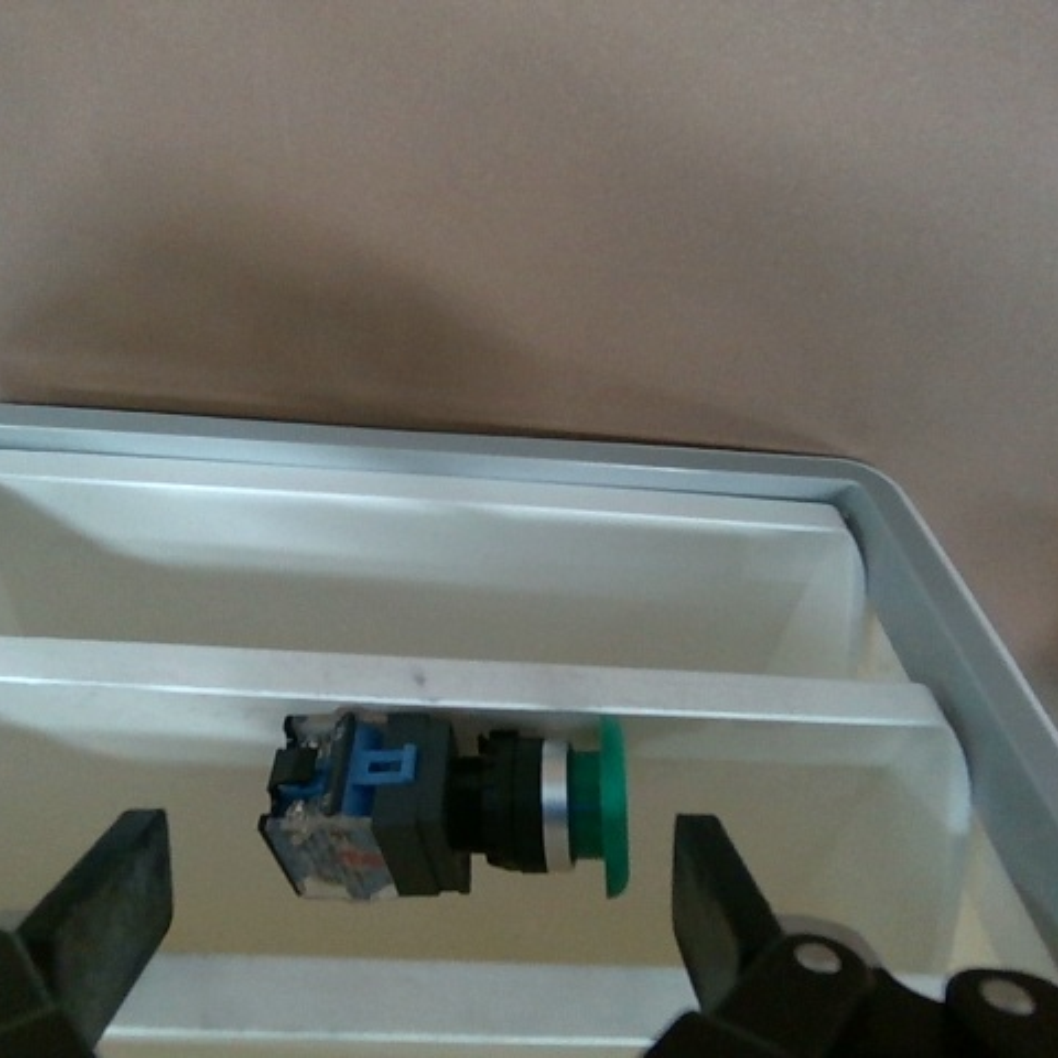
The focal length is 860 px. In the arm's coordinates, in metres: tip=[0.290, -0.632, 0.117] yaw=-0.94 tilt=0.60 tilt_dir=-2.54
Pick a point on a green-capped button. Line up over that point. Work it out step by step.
Green-capped button: pixel (448, 805)
Where the gripper would land: (430, 747)
Offset right in the image ≈ 0.004 m
Offset up in the image ≈ -0.009 m
Image right, in the arm's axes = (cos(yaw), sin(yaw)) = (cos(-0.94), sin(-0.94)) = (0.590, -0.808)
Image up, in the arm's axes = (-sin(yaw), cos(yaw)) = (0.808, 0.590)
Move = offset right × image right + offset up × image up = 0.004 × (0.590, -0.808) + (-0.009) × (0.808, 0.590) = (-0.005, -0.009) m
Target = tip + move = (0.290, -0.632) + (-0.005, -0.009) = (0.285, -0.641) m
Length of the move = √((-0.005)² + (-0.009)²) = 0.010 m
Lined up to begin with (within 0.02 m)? 0.010 < 0.02, so yes
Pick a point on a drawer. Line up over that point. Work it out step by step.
Drawer: pixel (426, 552)
Where the gripper would land: (430, 747)
Offset right in the image ≈ -0.006 m
Offset up in the image ≈ -0.007 m, ignoring height (the point only appears above the landing spot because of the viewpoint)
Image right, in the arm's axes = (cos(yaw), sin(yaw)) = (cos(-0.94), sin(-0.94)) = (0.590, -0.808)
Image up, in the arm's axes = (-sin(yaw), cos(yaw)) = (0.808, 0.590)
Move = offset right × image right + offset up × image up = -0.006 × (0.590, -0.808) + (-0.007) × (0.808, 0.590) = (-0.009, 0.001) m
Target = tip + move = (0.290, -0.632) + (-0.009, 0.001) = (0.281, -0.631) m
Length of the move = √((-0.009)² + 0.001²) = 0.009 m
Lined up to begin with (within 0.02 m)? 0.009 < 0.02, so yes
